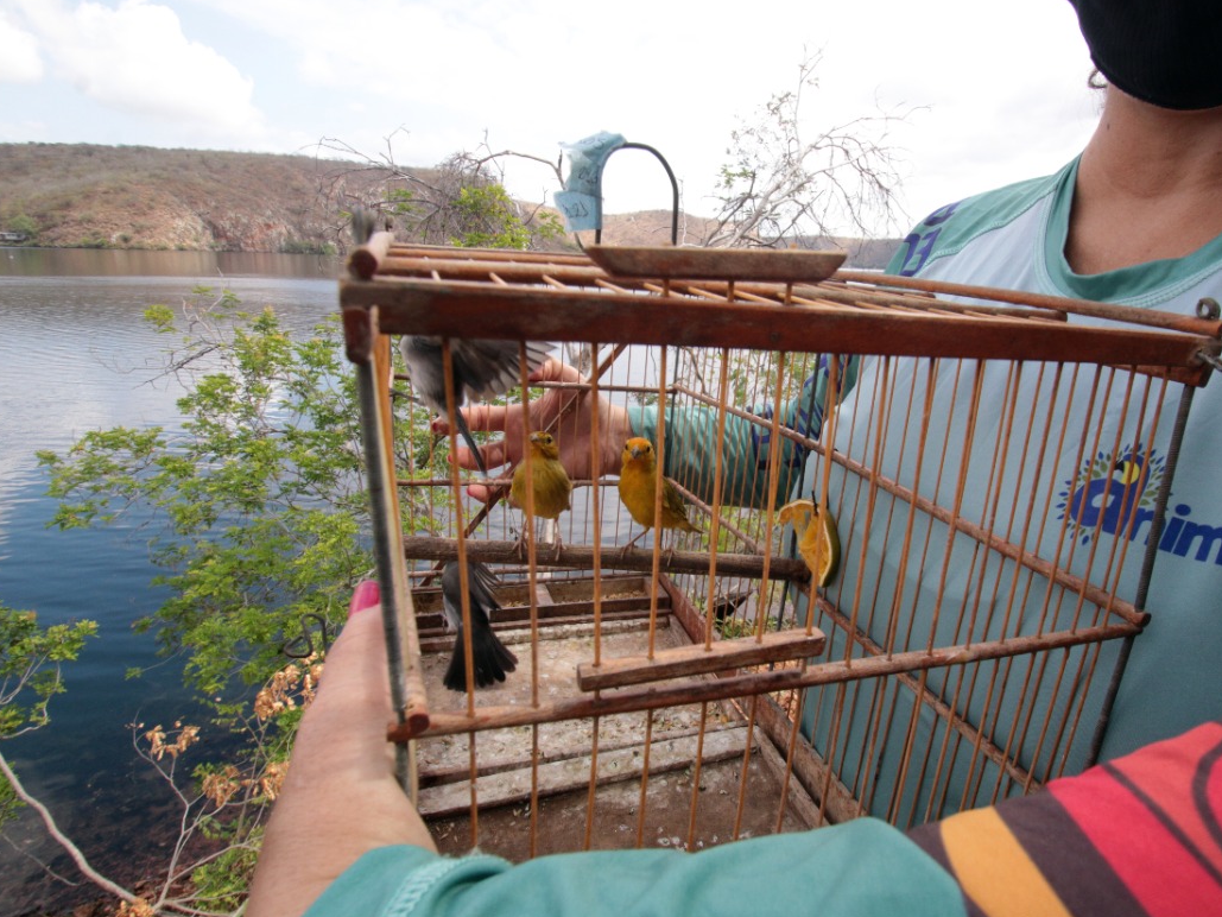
Input: How far is pixel (316,450) from me, looking through this camera?
[A] 197.6 centimetres [B] 93.9 centimetres [C] 415.5 centimetres [D] 873.9 centimetres
Output: A
Input: What's the 3D distance the small tree located at (236,489) to the wooden perch located at (607,558)?
[A] 165.4 centimetres [B] 107.1 centimetres
Output: A
Input: whether the wooden perch located at (607,558) is farther from the viewer than the small tree located at (236,489)
[A] Yes [B] No
Output: B
Input: Calculate the distance from pixel (1124,481) to pixel (1188,546).
[A] 2.4 centimetres [B] 8.8 centimetres [C] 5.7 centimetres [D] 3.7 centimetres
Output: D
